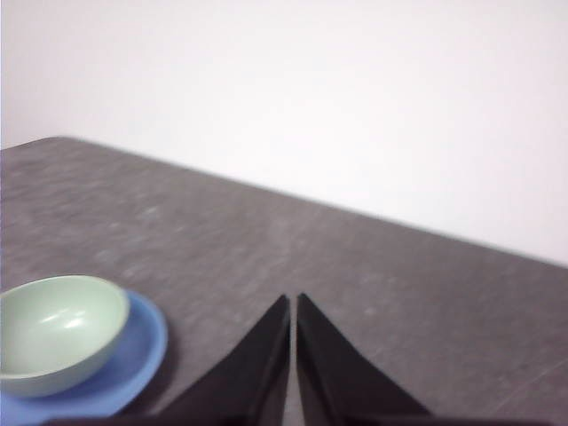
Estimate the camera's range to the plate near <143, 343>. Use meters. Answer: Depth: 0.434 m.
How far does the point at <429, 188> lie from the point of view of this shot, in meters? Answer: About 0.734 m from the camera.
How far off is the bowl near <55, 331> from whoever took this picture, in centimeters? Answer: The camera is 42.6 cm from the bowl near <55, 331>.
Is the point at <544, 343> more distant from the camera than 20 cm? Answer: yes
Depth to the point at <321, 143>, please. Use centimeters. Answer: Depth: 77.0 cm.
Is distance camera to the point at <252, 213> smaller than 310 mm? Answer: no
